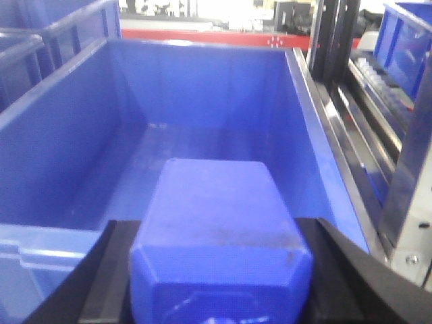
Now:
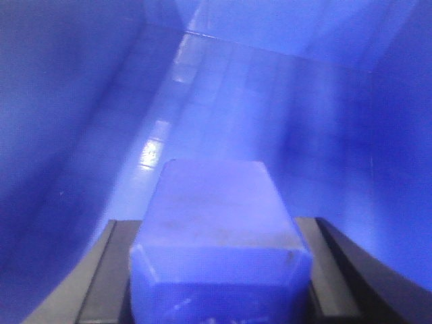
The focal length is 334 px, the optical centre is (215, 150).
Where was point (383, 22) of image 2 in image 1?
[264, 99]
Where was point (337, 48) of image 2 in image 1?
[243, 118]
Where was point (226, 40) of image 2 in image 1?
[175, 124]
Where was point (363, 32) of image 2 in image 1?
[255, 107]
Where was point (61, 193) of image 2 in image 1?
[72, 214]
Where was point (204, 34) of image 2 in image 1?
[160, 122]
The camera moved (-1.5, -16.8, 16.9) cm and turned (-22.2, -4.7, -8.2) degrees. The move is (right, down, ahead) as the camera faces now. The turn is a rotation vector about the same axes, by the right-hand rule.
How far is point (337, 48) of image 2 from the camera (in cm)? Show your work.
Same point in image 1: (243, 118)
Lens distortion: small
Without the rotation = (243, 118) rotated by (22.2, 4.7, 8.2) degrees = (291, -19)
Disparity in y = -19 - 48 = -67 px
Pixels from centre = -19 - 150 = -169 px
Depth = (focal length * move down - pixels from centre * move ahead) / disparity = (334 * (-16.8) - (-169) * 16.9) / (-67) = (-5611.2 - (-2856.1)) / (-67) = -2755.1 / (-67) = 41.1 cm
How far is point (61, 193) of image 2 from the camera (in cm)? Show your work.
Same point in image 1: (72, 214)
Lens distortion: small
Without the rotation = (72, 214) rotated by (22.2, 4.7, 8.2) degrees = (104, 64)
Disparity in y = 64 - 193 = -129 px
Pixels from centre = 64 - 150 = -86 px
Depth = (focal length * move down - pixels from centre * move ahead) / disparity = (334 * (-16.8) - (-86) * 16.9) / (-129) = (-5611.2 - (-1453.4)) / (-129) = -4157.8 / (-129) = 32.2 cm
